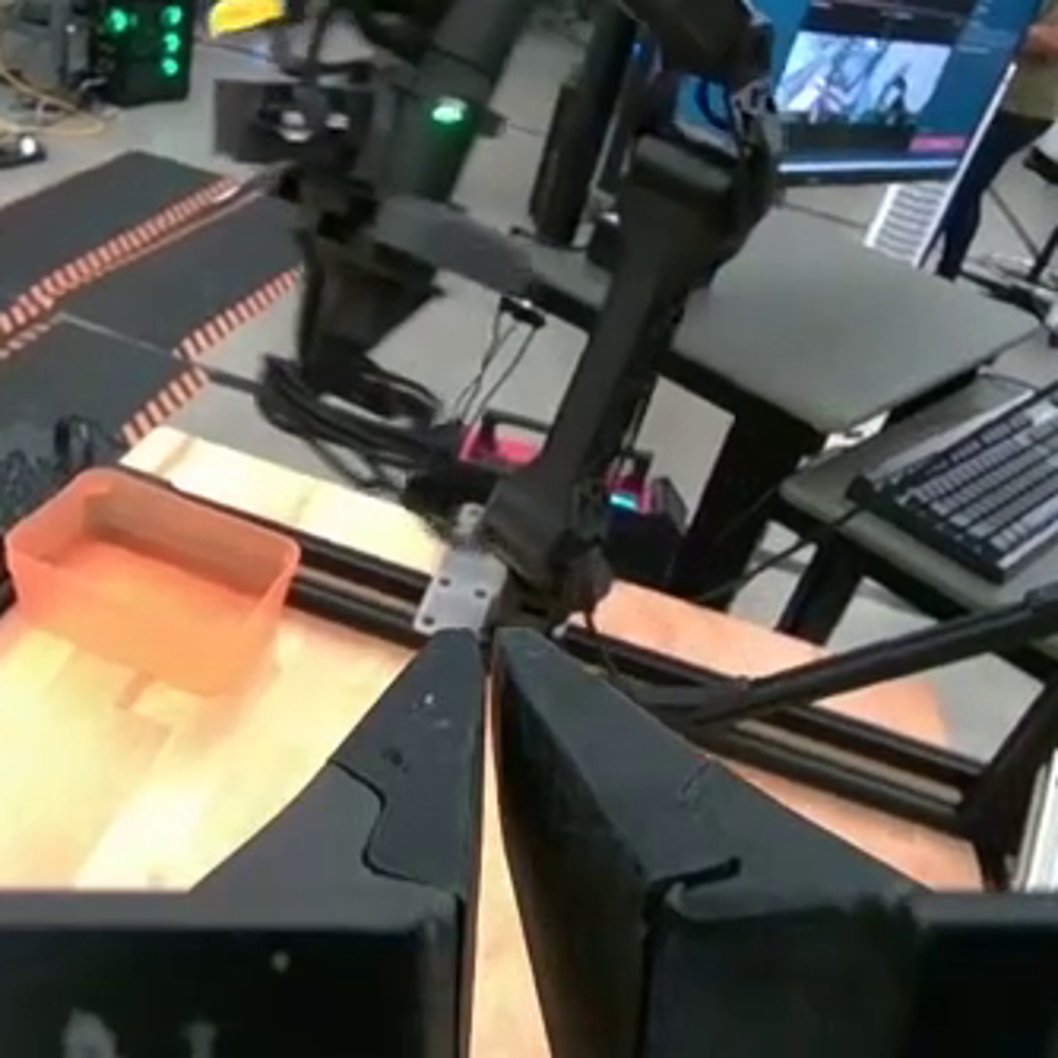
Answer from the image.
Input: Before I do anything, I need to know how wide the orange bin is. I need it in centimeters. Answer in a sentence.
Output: I'd put it at 13.4 cm.
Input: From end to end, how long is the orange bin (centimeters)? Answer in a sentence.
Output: My estimate is 19.5 cm.
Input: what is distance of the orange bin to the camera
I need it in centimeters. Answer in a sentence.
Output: Its depth is about 79.4 cm.
